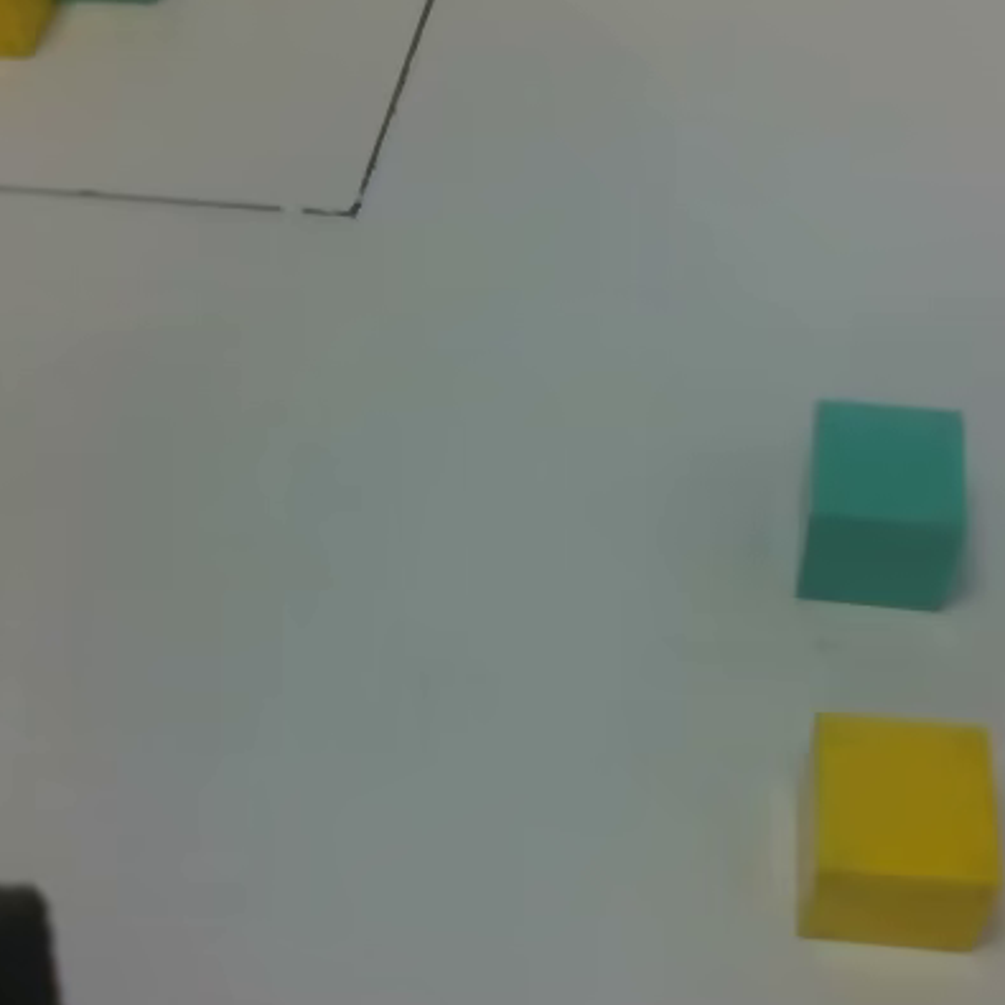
The teal-green plain cube at <889, 461>: how wide (cm)? -> 3.9 centimeters
Hey, which is nearer the camera, the yellow cube at <899, 810> or the teal-green plain cube at <889, 461>? -> the yellow cube
Any idea how wide the yellow cube at <899, 810> is (cm)? -> 4.2 centimeters
Give me the direct distance from the teal-green plain cube at <889, 461> to the yellow cube at <899, 810>. In cm, please. -> 10.4 centimeters
